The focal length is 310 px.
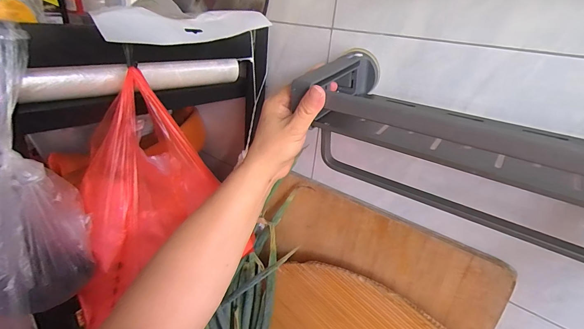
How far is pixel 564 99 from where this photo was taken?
0.318m

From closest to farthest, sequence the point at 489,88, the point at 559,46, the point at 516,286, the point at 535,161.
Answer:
the point at 535,161 → the point at 559,46 → the point at 489,88 → the point at 516,286

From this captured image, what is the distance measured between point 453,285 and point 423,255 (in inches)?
2.02

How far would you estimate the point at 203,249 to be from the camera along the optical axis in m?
0.304

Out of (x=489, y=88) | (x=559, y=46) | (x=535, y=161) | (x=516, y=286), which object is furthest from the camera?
(x=516, y=286)

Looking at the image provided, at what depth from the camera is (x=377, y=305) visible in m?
0.466

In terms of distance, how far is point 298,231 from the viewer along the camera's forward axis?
0.584 meters

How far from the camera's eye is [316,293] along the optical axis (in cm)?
54.2

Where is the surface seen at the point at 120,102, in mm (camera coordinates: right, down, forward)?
(-198, -72, 360)

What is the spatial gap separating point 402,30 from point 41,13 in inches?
17.76

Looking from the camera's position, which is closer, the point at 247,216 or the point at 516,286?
the point at 247,216

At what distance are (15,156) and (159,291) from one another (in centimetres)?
19.2

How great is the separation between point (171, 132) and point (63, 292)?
0.694 feet

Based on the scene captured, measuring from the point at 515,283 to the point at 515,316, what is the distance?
61mm

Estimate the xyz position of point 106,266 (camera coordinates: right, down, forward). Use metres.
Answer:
(-0.217, 0.120, 0.366)

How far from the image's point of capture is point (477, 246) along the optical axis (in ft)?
1.377

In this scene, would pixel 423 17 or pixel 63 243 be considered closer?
pixel 63 243

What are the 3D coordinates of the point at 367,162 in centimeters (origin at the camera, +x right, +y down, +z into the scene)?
(11.7, -0.3, 48.1)

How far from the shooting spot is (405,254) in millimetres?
462

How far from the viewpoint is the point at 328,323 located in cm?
54.6

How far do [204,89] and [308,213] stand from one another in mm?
271

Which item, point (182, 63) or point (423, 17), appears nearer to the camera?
point (423, 17)

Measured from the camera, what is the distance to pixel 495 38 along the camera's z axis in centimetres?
34.2
